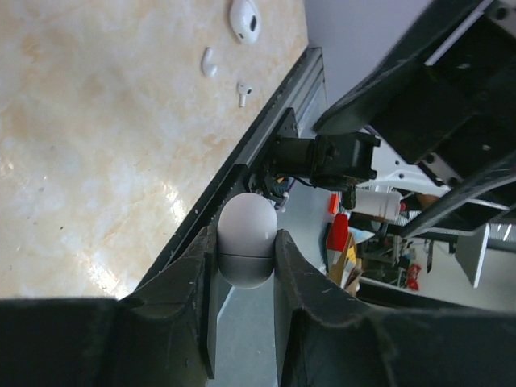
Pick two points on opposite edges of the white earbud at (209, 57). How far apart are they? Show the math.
Real size ≈ 3.3 cm
Opposite edges: (209, 47), (209, 76)
Size in the image = 76 − 47 = 29 px
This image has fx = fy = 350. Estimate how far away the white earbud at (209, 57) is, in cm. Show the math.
Depth = focal length × real size / size in the image = 350 × 3.3 / 29 = 39.8 cm
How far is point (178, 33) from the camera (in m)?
0.33
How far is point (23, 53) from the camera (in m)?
0.21
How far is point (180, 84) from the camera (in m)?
0.35
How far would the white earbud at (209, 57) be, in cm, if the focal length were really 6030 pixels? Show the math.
Depth = focal length × real size / size in the image = 6030 × 3.3 / 29 = 686.2 cm
